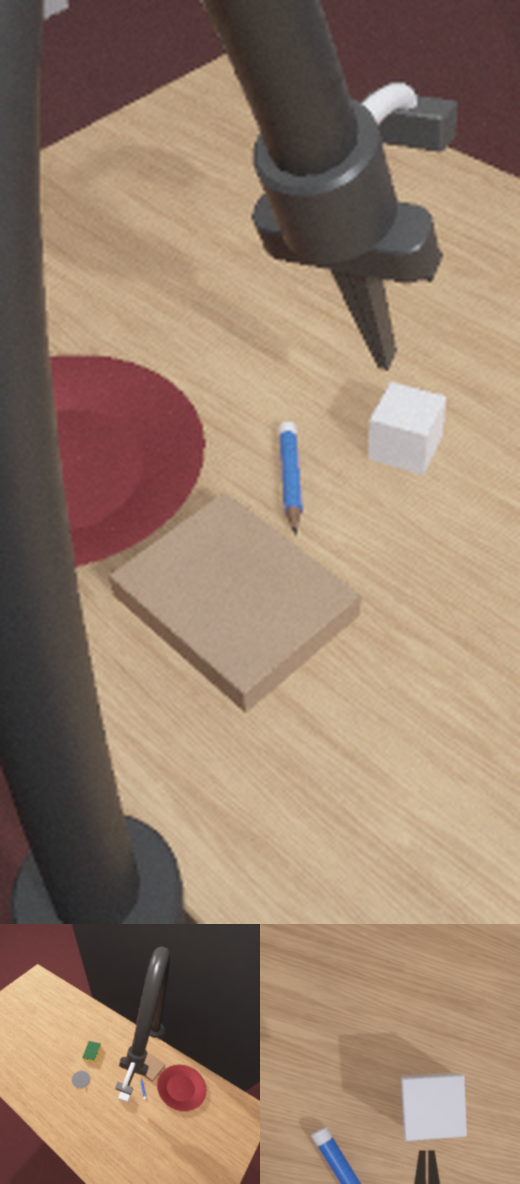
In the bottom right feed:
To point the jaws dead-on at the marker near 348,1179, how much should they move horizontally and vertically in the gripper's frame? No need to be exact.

6cm to the left, 7cm down

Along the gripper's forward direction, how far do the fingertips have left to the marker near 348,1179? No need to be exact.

6cm

